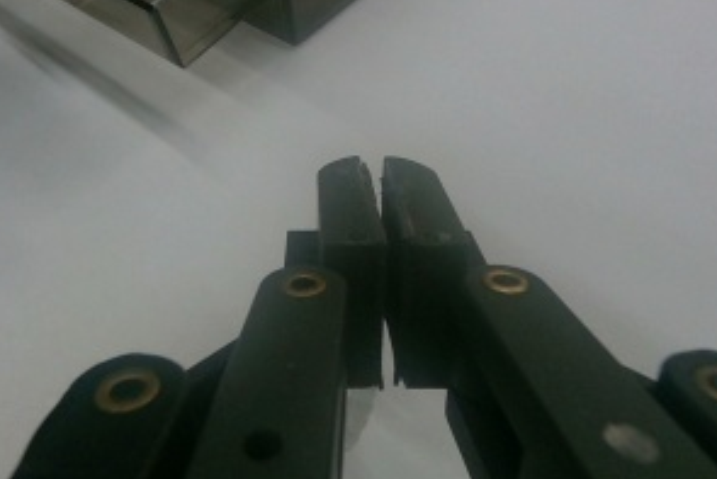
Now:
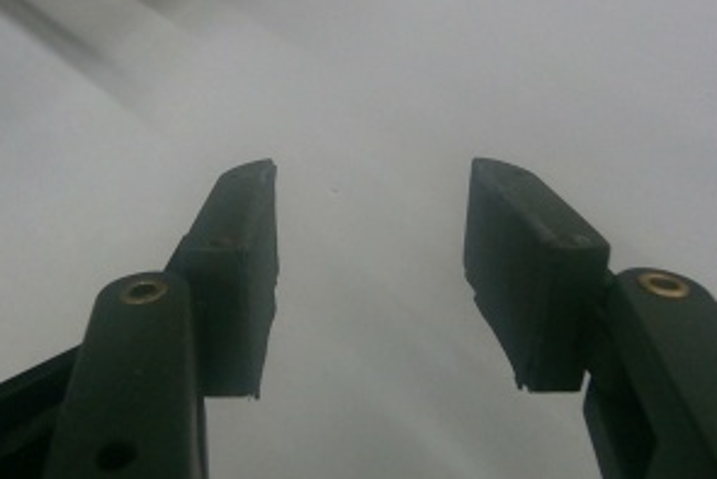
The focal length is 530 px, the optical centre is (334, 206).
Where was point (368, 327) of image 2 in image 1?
hidden
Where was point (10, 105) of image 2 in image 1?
[100, 160]
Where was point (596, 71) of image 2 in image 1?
[574, 137]
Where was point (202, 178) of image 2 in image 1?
[257, 218]
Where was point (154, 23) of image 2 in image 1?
[216, 97]
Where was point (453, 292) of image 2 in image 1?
hidden
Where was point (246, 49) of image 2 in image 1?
[291, 118]
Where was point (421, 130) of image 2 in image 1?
hidden
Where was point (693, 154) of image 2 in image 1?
[655, 201]
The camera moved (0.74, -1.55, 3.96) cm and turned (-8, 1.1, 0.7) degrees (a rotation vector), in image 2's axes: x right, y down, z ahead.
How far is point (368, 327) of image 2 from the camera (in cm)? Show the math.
Same point in image 1: hidden, so can't triangulate
Estimated depth ~ 14.7 cm
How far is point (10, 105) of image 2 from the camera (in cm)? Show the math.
Same point in image 1: (100, 160)
Lens distortion: small
With the camera's turn undone = (100, 160) rotated by (8, -1.1, -0.7) degrees = (81, 86)
Parallax in x = 81 - 10 = 71 px
Pixels from centre = 81 - 334 = -253 px
Depth = (focal length * move right - pixels from centre * move ahead) / parallax = (530 * 0.74 - (-253) * 3.96) / 71 = (392.2 - (-1001.88)) / 71 = 1394.08 / 71 = 19.6 cm
